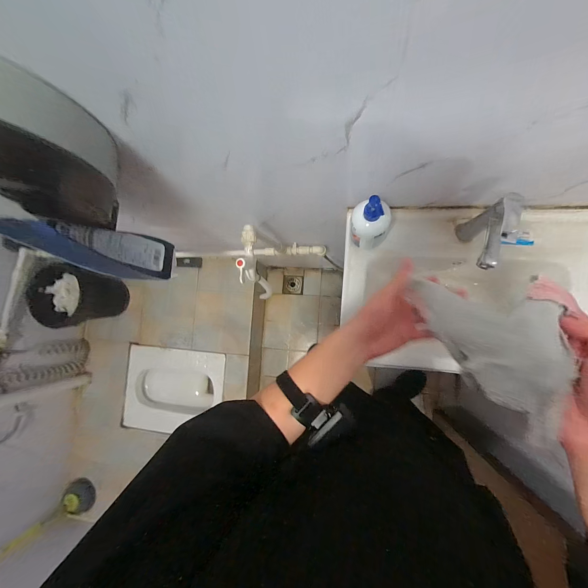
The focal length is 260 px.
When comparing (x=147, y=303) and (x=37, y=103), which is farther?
(x=147, y=303)

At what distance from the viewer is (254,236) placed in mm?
646

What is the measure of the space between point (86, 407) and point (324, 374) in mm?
1484

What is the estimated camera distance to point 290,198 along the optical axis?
1002 millimetres

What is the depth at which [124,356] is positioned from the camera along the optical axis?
133.8 centimetres

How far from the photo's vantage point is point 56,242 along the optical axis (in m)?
0.517

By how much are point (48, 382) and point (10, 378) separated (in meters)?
0.160

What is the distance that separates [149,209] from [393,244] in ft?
2.114

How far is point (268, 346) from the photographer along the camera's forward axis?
143.3cm

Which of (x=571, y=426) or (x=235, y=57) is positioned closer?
(x=571, y=426)

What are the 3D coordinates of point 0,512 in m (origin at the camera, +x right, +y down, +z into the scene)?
(-1.218, 0.909, 1.093)

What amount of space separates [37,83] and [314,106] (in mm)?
684

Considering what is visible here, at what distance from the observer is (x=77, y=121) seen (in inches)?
13.95

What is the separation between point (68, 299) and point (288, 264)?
1044 millimetres

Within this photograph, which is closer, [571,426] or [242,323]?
[571,426]

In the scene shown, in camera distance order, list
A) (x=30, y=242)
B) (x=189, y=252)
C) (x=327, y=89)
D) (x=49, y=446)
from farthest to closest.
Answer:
(x=49, y=446) → (x=189, y=252) → (x=327, y=89) → (x=30, y=242)

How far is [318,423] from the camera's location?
36.0 cm

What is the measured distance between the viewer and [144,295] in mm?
1357

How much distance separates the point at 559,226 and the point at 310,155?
71.5 centimetres

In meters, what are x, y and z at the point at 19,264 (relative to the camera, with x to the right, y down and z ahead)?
(-1.065, -0.114, 1.022)

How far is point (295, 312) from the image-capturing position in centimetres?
144.2

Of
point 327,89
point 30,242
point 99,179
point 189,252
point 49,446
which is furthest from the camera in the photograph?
point 49,446

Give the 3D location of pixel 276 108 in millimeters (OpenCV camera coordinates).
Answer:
(-51, -537, 764)
